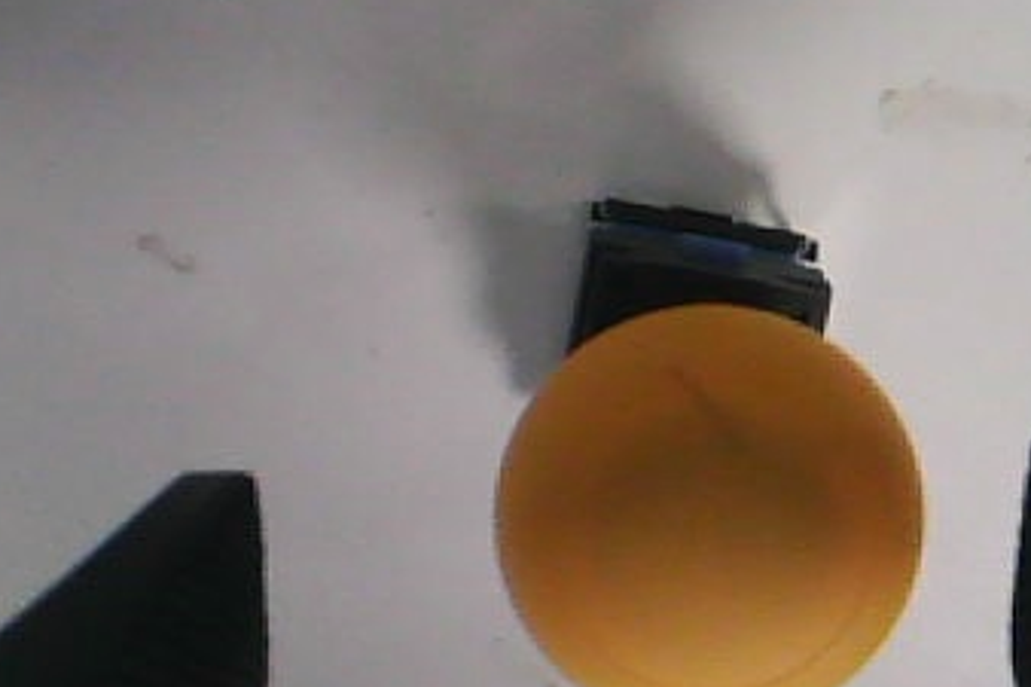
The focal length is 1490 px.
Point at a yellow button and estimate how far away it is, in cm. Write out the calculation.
Location: (706, 477)
Edges: (498, 516), (919, 516)
Apparent span = 919 - 498 = 421 px
Actual span: about 3.7 cm
Depth = focal length * actual span / apparent span = 1490 * 3.7 / 421 = 13.1 cm
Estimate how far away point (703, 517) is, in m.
0.130
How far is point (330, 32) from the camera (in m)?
0.200
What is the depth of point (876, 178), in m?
0.205
